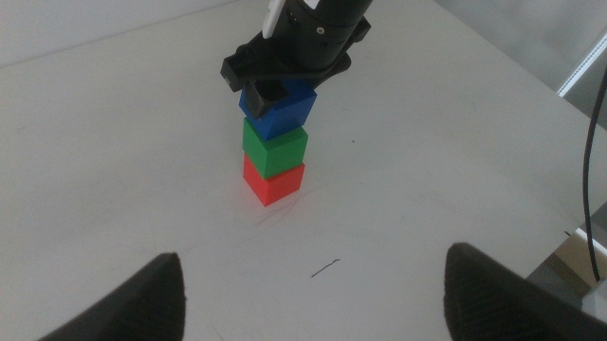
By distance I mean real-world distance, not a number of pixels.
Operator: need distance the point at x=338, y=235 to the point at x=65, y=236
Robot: 30.1 cm
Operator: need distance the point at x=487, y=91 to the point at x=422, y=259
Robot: 33.4 cm
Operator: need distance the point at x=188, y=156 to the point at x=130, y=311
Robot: 48.5 cm
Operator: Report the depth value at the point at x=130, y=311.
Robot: 8.7 cm
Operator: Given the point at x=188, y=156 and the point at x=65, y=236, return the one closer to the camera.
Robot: the point at x=65, y=236
